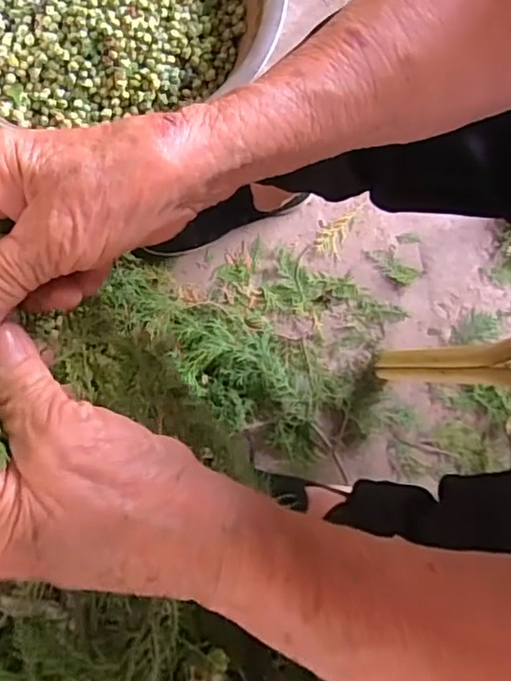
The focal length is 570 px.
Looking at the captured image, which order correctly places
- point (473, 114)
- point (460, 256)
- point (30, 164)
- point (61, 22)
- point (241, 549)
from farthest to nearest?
point (460, 256)
point (61, 22)
point (473, 114)
point (241, 549)
point (30, 164)

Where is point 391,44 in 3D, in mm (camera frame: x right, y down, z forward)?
(58, -126, 228)

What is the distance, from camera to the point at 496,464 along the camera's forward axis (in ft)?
2.50

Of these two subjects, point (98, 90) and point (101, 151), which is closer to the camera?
point (101, 151)

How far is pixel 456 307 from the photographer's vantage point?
29.89 inches

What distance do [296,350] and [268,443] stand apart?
0.11m

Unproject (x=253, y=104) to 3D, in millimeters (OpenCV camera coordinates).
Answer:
(0, -93, 210)

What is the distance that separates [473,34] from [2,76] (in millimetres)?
585

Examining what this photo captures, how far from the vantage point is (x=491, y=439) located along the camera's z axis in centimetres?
75.4

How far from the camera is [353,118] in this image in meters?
0.23

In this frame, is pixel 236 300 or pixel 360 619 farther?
pixel 236 300

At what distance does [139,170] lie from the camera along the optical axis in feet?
0.63

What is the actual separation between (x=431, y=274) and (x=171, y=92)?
15.40 inches

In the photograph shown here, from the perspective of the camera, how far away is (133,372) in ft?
1.04

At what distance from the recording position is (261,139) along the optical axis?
0.698 ft

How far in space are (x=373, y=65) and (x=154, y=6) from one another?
510 millimetres

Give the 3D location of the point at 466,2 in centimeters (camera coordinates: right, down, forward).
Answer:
(9.1, -14.4, 22.9)

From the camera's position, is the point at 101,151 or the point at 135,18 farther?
the point at 135,18

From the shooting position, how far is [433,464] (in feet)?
2.46

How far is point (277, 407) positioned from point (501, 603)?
0.47 m

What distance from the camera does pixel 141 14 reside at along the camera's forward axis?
60.3 centimetres

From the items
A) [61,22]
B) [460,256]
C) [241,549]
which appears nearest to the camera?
[241,549]

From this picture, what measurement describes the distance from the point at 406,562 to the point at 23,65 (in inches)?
24.99
